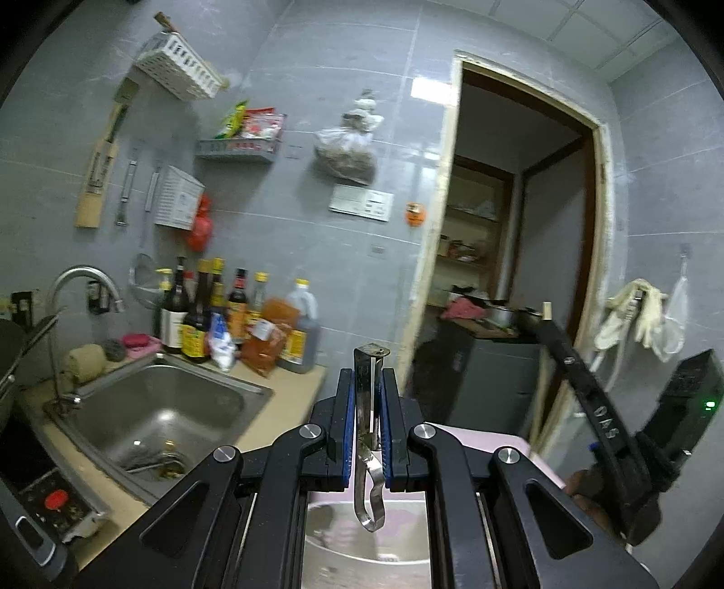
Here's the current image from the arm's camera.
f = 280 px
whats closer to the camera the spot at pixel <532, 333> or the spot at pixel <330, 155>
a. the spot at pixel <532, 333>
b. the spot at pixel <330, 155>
b.
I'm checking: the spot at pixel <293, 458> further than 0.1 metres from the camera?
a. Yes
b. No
b.
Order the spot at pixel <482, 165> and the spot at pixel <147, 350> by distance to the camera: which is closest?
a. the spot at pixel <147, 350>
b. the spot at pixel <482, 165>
a.
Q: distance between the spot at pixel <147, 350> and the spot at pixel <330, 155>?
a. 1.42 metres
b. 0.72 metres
b.
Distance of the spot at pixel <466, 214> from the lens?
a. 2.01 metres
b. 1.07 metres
a.
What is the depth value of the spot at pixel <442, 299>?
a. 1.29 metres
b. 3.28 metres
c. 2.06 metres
c.
